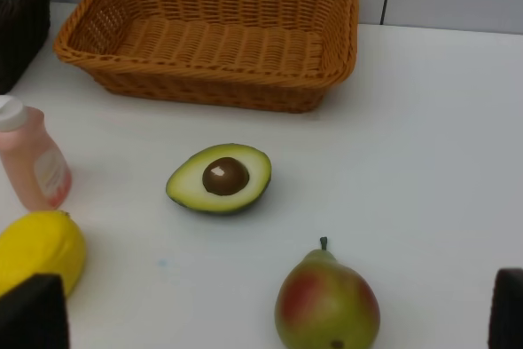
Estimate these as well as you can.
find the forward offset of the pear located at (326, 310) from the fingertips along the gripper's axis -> 18.5 cm
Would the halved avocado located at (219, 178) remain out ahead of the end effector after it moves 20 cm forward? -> Yes
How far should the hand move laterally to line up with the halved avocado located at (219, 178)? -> Left by 4.2 cm
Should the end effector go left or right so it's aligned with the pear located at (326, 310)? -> Right
